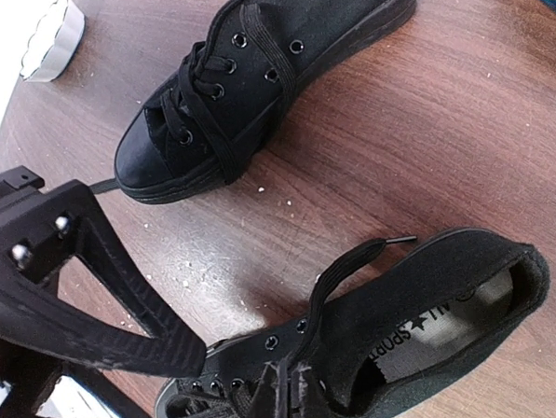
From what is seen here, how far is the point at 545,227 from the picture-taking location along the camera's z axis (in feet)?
0.43

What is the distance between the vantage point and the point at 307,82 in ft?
0.60

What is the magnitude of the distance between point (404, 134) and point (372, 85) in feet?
0.12

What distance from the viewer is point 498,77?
0.478ft

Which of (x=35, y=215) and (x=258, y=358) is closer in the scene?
(x=35, y=215)

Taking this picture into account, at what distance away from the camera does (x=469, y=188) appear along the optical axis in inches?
5.97

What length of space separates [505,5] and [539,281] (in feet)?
0.61

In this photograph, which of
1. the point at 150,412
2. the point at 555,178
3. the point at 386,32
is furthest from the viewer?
the point at 150,412

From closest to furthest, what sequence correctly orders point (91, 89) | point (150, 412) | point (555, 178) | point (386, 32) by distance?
point (555, 178)
point (386, 32)
point (150, 412)
point (91, 89)

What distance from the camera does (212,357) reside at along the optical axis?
16.5cm

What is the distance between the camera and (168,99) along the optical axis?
182mm

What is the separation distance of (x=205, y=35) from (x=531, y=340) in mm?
324

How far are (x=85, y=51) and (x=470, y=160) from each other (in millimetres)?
448

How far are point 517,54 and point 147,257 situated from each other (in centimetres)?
30.6

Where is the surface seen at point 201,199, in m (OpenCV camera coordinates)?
(-0.055, -0.007, 0.223)

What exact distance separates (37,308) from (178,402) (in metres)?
0.14

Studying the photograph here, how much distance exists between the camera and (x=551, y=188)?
0.13 meters

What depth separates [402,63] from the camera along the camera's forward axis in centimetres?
17.2

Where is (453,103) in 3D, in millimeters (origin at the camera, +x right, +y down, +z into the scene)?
(102, -62, 158)

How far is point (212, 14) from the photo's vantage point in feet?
0.79

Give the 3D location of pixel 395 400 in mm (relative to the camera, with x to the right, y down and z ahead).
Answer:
(51, 84, 115)

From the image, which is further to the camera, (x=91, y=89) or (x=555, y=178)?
(x=91, y=89)

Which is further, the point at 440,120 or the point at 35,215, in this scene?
the point at 440,120
